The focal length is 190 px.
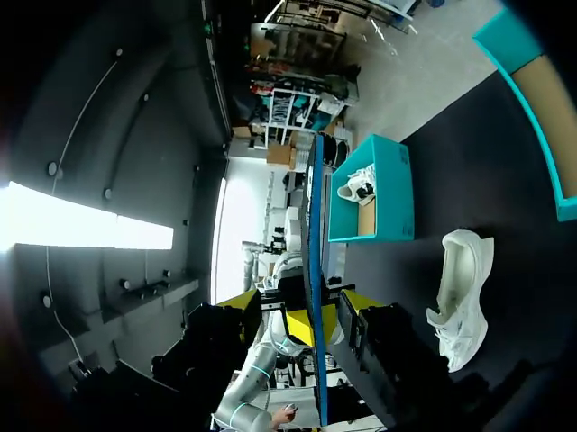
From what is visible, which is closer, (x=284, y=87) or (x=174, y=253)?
(x=284, y=87)

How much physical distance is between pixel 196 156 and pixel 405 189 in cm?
523.5

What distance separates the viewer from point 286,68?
2.42 meters

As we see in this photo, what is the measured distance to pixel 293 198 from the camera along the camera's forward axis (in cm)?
449.6

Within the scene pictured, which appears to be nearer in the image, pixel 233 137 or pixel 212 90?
pixel 212 90

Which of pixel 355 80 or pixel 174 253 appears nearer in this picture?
pixel 355 80

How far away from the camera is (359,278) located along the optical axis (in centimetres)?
76.2

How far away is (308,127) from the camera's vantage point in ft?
12.44

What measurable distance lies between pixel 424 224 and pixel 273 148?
8.591ft

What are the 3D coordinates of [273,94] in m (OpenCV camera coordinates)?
(-0.472, -2.198, 2.700)

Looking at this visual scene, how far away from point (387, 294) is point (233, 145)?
5335 millimetres

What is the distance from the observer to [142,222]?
143.1 cm

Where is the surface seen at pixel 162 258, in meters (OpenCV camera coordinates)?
(-2.897, 0.777, 3.147)

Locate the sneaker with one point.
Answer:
(464,298)

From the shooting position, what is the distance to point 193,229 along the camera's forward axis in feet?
14.48

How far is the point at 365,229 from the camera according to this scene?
0.75 meters

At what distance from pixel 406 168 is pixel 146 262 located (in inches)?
150.28

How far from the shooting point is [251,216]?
4619 mm
